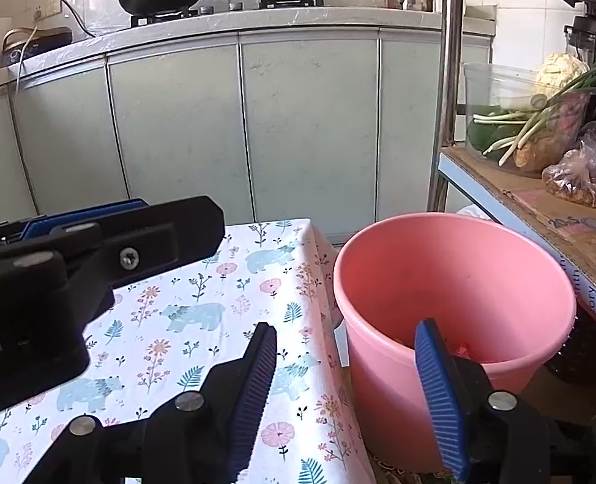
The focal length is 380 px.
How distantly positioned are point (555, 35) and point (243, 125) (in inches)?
35.10

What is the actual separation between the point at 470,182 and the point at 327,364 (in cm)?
40.3

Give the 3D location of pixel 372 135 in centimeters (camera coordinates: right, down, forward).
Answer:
(22.2, -32.2, 109.2)

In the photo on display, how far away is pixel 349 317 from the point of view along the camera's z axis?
10.97 inches

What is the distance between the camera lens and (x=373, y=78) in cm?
100.1

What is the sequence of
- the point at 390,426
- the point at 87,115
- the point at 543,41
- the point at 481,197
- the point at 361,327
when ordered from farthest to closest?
the point at 87,115
the point at 543,41
the point at 481,197
the point at 390,426
the point at 361,327

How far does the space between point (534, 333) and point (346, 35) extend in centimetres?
91.2

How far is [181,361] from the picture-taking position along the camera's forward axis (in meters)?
0.299

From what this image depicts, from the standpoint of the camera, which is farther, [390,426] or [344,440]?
[390,426]

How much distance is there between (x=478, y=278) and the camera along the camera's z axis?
1.327 feet

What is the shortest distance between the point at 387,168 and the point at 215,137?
1.767ft

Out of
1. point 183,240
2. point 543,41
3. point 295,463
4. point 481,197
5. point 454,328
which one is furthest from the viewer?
point 543,41

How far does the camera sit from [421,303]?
0.443 metres

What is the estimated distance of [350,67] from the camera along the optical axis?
0.981 metres

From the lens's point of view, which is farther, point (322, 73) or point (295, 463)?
point (322, 73)

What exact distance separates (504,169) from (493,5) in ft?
2.628

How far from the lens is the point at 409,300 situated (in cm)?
44.0

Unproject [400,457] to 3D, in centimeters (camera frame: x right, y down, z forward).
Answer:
(10.5, 23.8, 35.5)

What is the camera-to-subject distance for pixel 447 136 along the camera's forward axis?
2.043 feet

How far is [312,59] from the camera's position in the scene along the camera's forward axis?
0.961m

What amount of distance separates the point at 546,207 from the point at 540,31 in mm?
682

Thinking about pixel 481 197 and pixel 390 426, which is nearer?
pixel 390 426

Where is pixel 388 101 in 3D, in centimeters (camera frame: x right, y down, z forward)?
(26.2, -41.8, 103.9)
